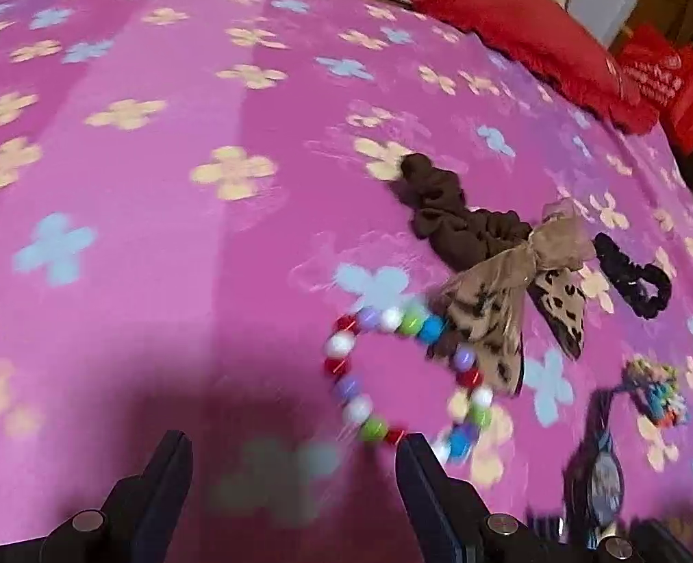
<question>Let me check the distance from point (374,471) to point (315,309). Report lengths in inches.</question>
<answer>Somewhere around 2.7 in.</answer>
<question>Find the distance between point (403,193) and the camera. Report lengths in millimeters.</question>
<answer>Maybe 231 mm.</answer>
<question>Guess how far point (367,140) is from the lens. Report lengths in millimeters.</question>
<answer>Around 251 mm.</answer>
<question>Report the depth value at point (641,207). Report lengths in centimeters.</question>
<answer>About 36.8 cm.</answer>
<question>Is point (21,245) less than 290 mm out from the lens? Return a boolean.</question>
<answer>True</answer>
